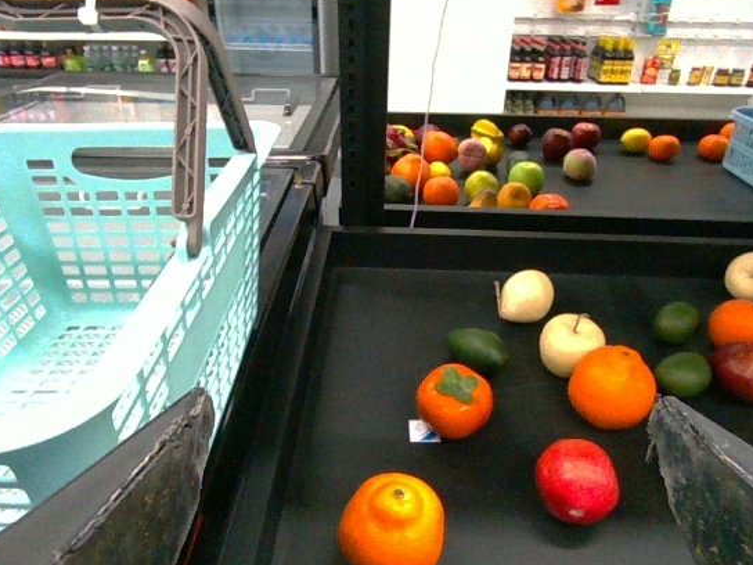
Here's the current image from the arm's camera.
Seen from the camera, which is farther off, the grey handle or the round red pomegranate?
the round red pomegranate
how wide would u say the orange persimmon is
I'd say 3.3 in.
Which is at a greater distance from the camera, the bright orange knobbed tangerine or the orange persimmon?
I'd go with the orange persimmon.
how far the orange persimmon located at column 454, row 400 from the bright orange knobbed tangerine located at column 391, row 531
I'd say 7.6 in.
